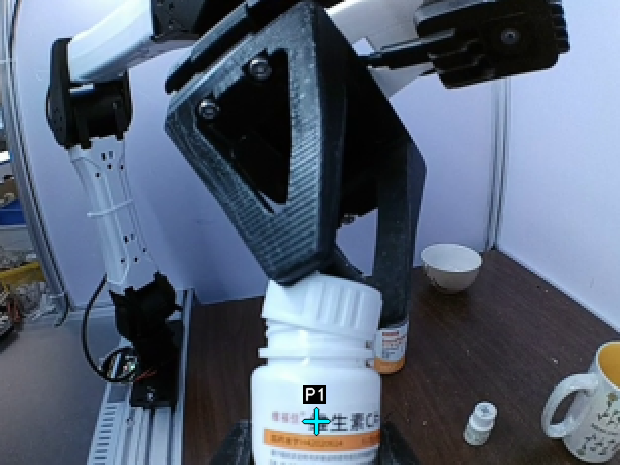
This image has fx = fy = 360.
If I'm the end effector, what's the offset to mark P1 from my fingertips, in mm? left 1, up 28 and back 15
